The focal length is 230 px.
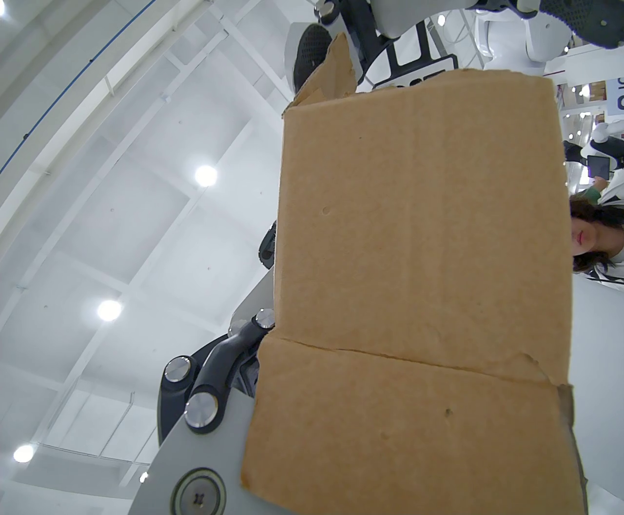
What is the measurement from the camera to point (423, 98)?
0.205 feet
